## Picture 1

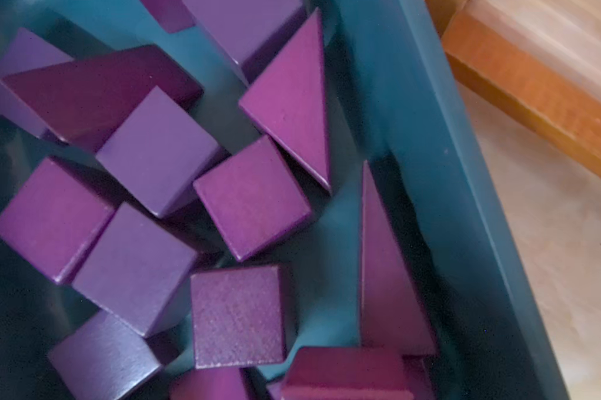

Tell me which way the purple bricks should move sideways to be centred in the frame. Right
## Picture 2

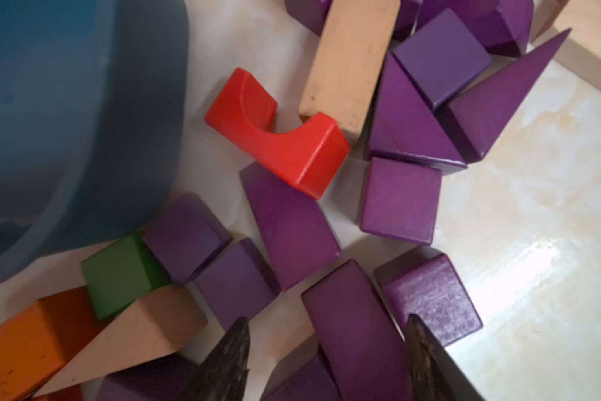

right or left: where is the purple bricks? Right
